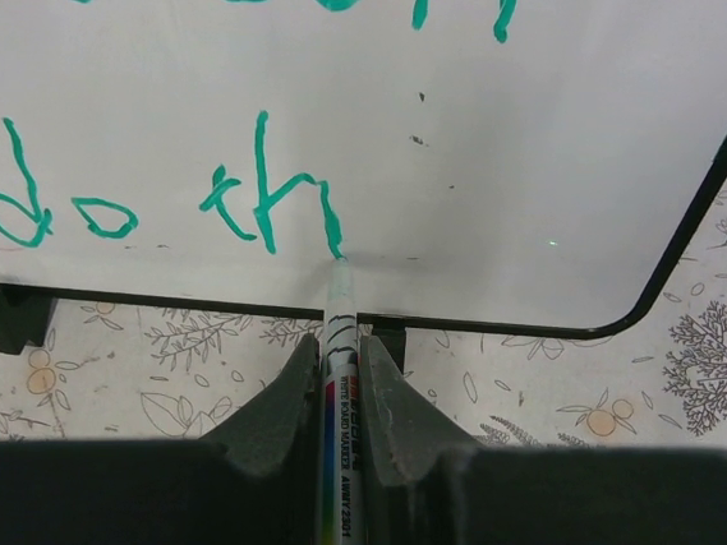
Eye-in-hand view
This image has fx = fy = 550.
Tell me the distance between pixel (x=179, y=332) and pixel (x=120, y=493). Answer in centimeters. Roughly 22.1 cm in a straight line.
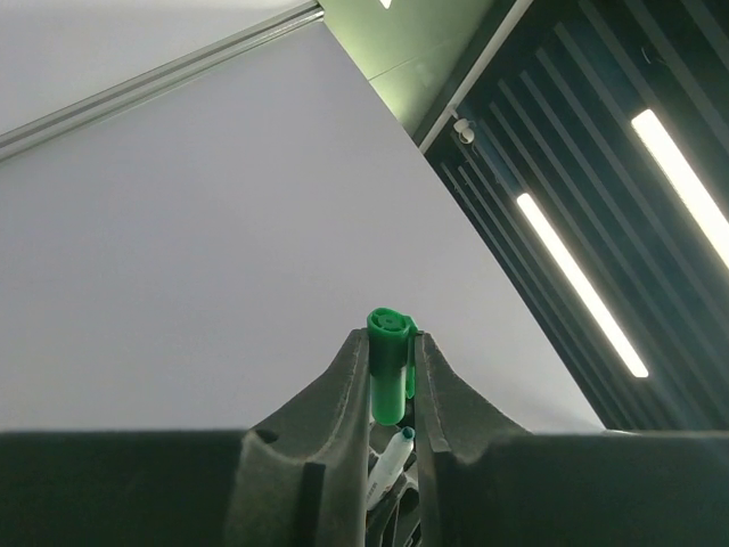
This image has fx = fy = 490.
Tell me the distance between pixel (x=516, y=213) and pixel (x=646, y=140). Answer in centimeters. Roughly 104.2 cm in a straight line.
